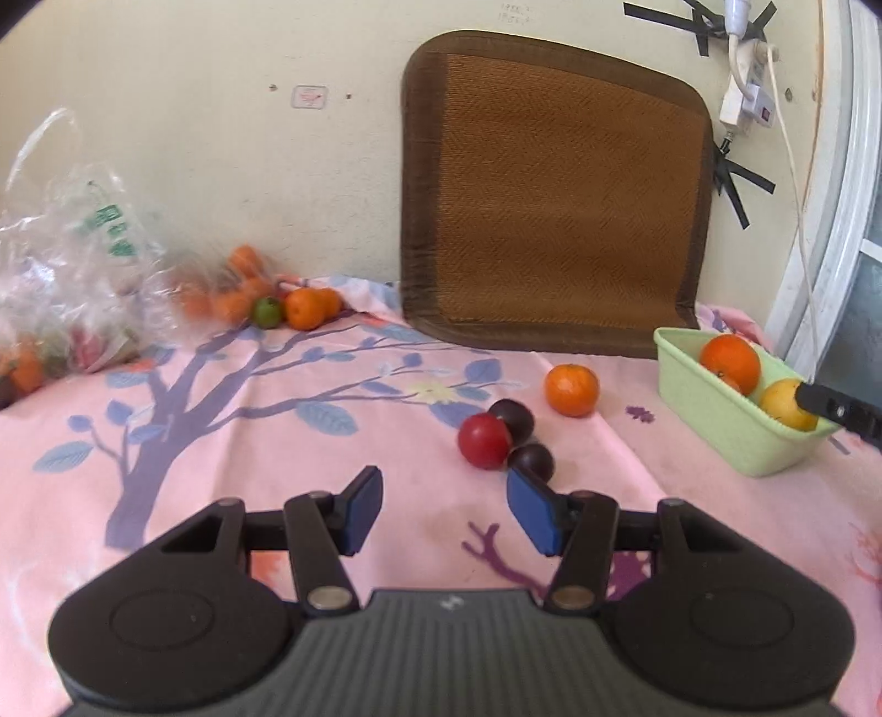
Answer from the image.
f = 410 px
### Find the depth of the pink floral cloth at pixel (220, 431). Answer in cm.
About 20.7 centimetres from the camera.

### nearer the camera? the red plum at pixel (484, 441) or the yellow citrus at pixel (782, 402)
The red plum is nearer.

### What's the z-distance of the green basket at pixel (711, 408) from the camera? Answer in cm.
I'd estimate 26.6 centimetres.

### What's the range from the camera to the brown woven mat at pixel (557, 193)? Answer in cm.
About 39.4 centimetres from the camera.

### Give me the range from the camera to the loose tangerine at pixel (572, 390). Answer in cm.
The camera is 26.9 centimetres from the loose tangerine at pixel (572, 390).

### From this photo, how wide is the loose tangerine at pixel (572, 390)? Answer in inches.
About 1.6 inches across.

